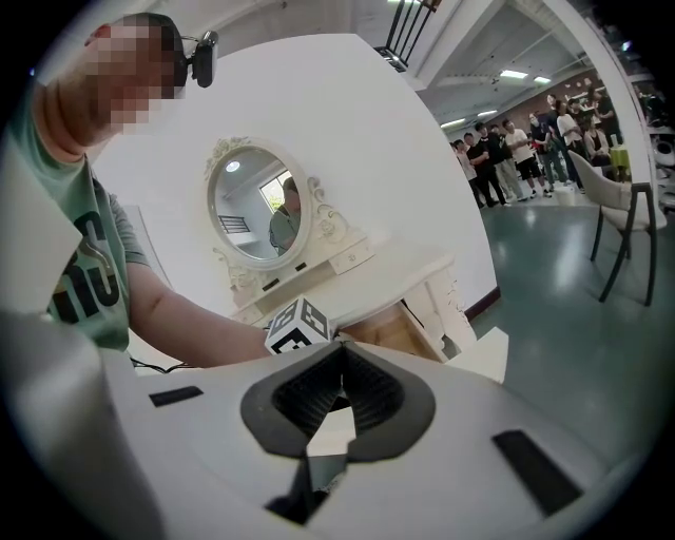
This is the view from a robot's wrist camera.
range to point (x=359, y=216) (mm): 685
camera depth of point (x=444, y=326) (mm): 369
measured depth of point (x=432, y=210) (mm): 693
